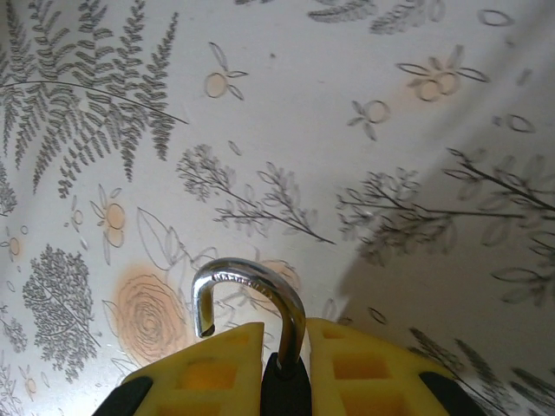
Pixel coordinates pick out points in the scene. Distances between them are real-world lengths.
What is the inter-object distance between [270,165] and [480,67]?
57 millimetres

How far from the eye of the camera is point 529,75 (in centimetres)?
7.0

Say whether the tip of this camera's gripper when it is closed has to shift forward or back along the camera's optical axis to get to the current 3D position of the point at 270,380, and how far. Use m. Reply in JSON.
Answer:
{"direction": "back", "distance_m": 0.017}

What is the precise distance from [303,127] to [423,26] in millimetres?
38

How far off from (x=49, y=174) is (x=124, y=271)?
0.205ft

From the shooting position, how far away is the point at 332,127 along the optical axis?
9.1 centimetres

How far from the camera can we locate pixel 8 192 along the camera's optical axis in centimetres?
17.1

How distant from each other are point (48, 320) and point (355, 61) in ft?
0.579

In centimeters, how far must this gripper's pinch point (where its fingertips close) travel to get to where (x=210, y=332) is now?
2.9

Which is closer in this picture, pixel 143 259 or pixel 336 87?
pixel 336 87

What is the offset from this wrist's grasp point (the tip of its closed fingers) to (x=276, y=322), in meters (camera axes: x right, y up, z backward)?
(-0.002, 0.001, -0.009)

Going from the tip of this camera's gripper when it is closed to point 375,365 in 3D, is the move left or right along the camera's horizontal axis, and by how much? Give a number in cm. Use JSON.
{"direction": "right", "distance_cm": 1.9}

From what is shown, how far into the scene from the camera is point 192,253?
0.116m

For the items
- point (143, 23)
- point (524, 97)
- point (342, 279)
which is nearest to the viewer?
point (524, 97)

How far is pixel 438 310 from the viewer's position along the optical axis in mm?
81

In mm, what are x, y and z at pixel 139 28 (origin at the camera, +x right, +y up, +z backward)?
(-51, 65, -121)

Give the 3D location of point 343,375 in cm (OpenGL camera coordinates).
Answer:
(1.3, -3.5, -7.1)

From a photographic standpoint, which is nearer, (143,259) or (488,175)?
(488,175)

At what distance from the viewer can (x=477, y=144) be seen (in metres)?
0.076

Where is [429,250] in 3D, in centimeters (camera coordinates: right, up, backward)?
(3.6, -1.0, -8.2)

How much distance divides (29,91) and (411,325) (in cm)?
18.7

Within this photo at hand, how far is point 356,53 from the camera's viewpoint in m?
0.087

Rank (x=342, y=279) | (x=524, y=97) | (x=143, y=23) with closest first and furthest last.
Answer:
(x=524, y=97)
(x=342, y=279)
(x=143, y=23)

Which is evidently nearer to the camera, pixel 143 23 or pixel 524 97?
pixel 524 97

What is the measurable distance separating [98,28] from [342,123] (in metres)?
0.109

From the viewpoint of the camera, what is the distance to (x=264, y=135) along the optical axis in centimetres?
10.0

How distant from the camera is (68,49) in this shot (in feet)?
0.462
